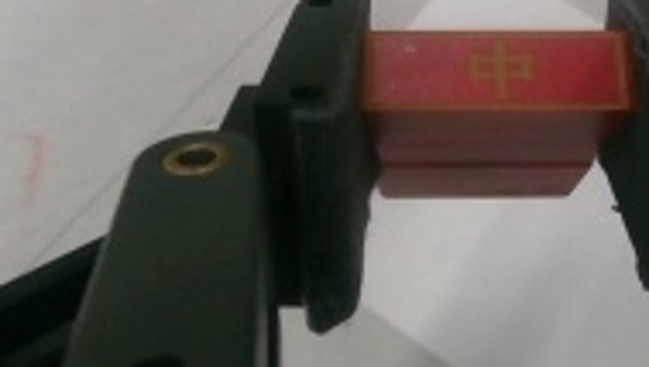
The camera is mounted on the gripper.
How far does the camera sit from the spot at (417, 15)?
8.3 inches
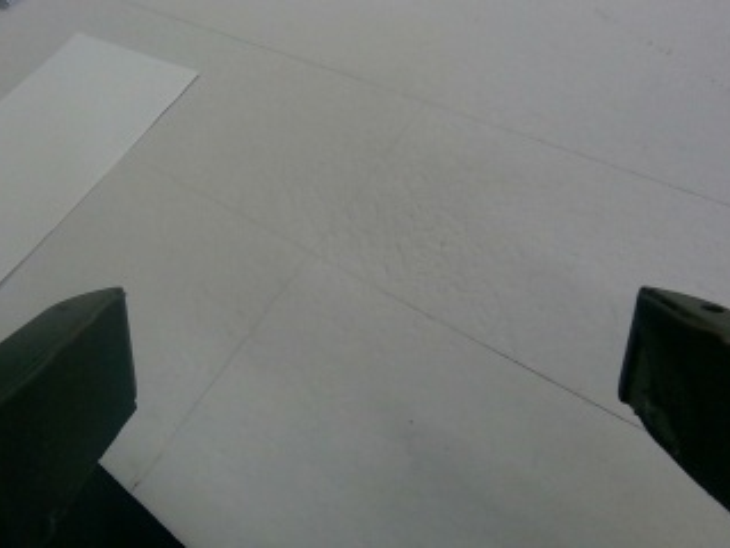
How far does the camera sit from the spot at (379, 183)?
8.3 inches
